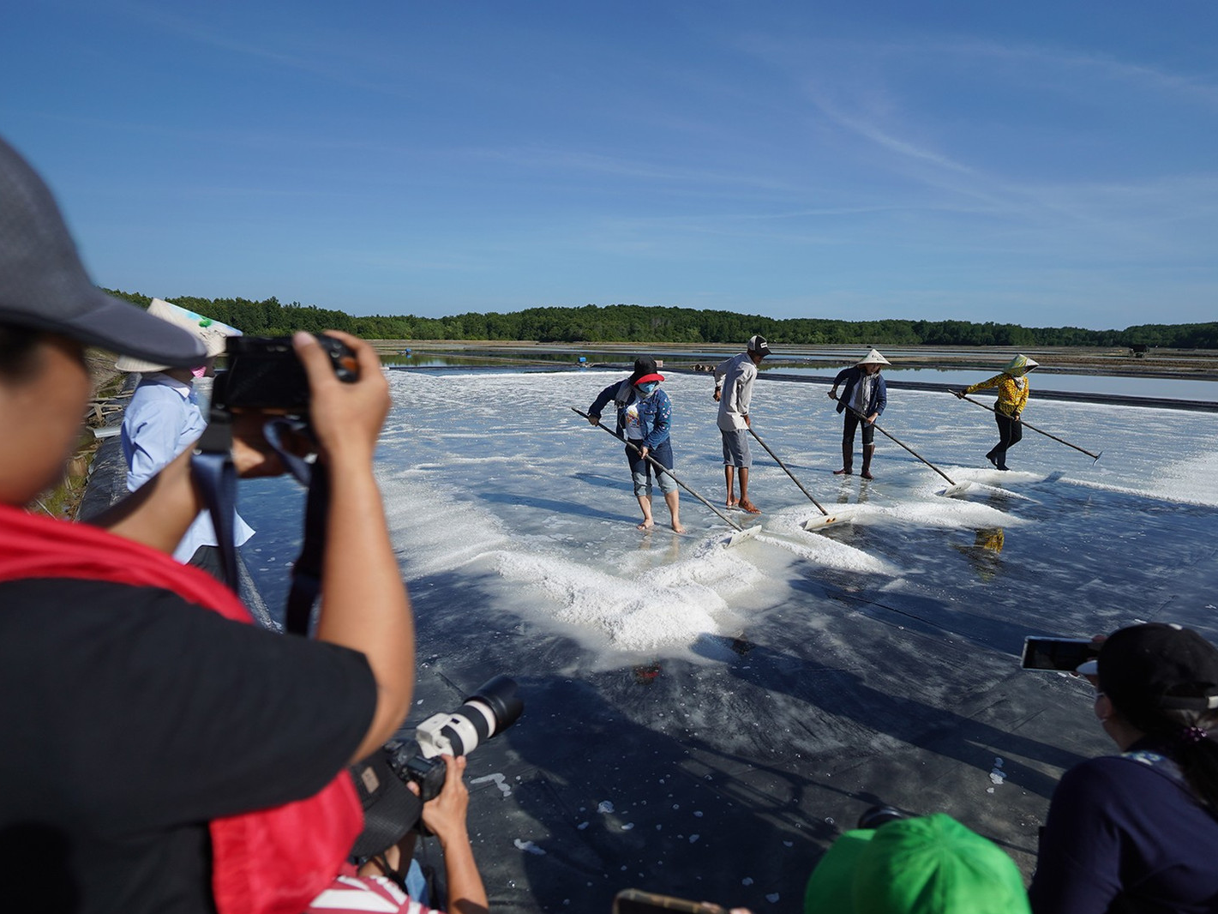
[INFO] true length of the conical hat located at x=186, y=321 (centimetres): 34
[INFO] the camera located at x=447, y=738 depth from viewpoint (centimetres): 160
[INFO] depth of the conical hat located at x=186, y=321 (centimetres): 260
